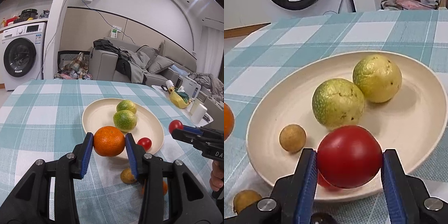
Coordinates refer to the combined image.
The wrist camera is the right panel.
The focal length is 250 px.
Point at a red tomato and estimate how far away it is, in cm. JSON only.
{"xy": [349, 155], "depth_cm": 11.4}
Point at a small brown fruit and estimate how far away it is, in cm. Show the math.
Location: (292, 138)
Opposite edges: (282, 148), (303, 128)
Apparent size = √((303 - 282)² + (148 - 128)²) = 29 px
True size ≈ 2.8 cm
Depth = focal length · true size / apparent size = 250 · 2.8 / 29 = 24.1 cm
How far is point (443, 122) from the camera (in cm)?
20.0
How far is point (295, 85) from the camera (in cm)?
31.1
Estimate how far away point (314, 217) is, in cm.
16.4
